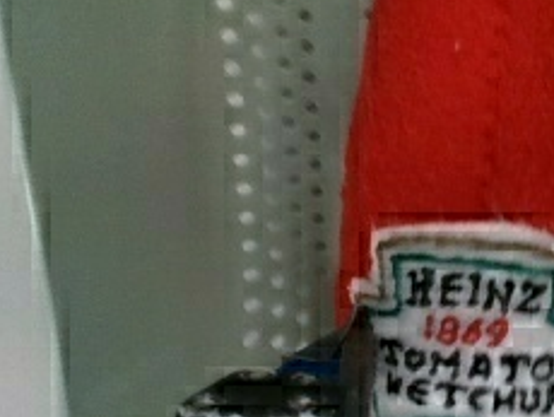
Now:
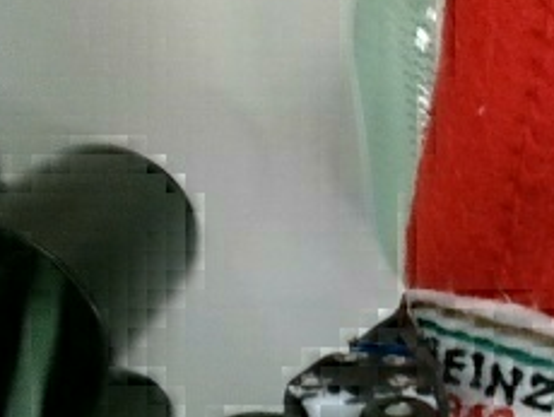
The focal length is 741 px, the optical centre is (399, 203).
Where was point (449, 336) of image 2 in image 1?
moved
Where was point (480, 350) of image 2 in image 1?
moved
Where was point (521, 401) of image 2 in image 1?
moved
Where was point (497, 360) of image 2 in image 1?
moved
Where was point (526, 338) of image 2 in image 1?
moved
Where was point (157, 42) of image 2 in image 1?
out of view
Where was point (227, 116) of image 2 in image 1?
out of view
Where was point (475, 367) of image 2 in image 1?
moved
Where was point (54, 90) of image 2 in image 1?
out of view
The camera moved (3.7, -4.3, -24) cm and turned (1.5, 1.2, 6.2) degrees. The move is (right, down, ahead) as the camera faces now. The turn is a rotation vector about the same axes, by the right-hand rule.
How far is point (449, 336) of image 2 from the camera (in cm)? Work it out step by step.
In image 1: it moved, so can't triangulate
Depth by eye ≈ 13.8 cm
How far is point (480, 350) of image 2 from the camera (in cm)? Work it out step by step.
In image 1: it moved, so can't triangulate
Depth by eye ≈ 13.7 cm
